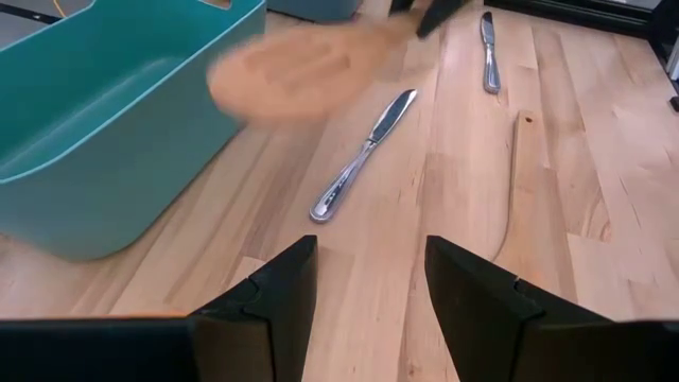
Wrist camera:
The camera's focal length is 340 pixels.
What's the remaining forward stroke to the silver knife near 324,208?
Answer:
17.9 centimetres
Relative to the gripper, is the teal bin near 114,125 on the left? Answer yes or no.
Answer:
yes
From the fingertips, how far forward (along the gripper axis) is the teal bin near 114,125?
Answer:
8.9 centimetres
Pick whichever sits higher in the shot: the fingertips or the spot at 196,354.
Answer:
the fingertips
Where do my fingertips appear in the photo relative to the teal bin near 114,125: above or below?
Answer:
below
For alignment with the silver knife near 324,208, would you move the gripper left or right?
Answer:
left
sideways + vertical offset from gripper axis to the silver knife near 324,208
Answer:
left by 2.6 centimetres; down by 5.7 centimetres
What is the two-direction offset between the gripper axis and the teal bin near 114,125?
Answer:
left by 13.4 centimetres; up by 2.7 centimetres
